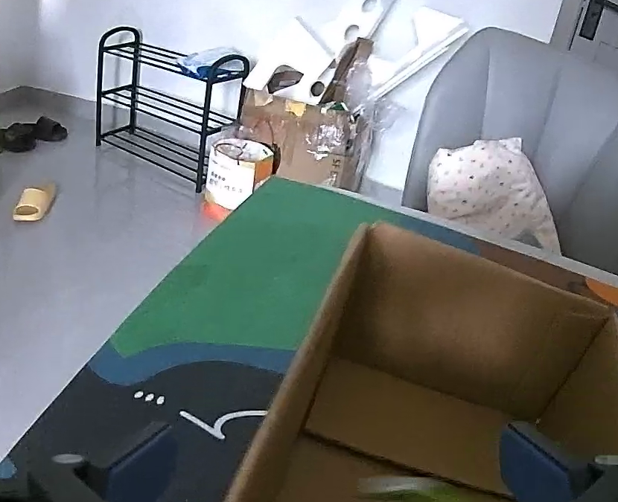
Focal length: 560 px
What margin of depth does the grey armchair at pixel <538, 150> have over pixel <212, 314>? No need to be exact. The gap is 26 inches.
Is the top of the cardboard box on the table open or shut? It is open.
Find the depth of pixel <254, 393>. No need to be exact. 13 inches, roughly.
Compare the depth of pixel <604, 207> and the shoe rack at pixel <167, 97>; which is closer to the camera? Pixel <604, 207>.
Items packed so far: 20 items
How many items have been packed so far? 20 items have been packed so far.
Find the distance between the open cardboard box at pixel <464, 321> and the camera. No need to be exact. Estimated at 12 inches.
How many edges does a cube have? Twelve edges
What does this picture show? It shows a cardboard box on a colourfully covered table, with a grey seat, a black rack and a pile of packaging behind it.
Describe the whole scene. A brown cardboard box sits on a table with a green, blue and black surface, and dark gripper fingers show at the bottom edge. Behind the table are a grey seat with a spotted cushion, a black metal rack, and a heap of cardboard and white packing material against a pale wall. On the left, a yellow slipper and some dark shoes lie on a shiny grey floor.
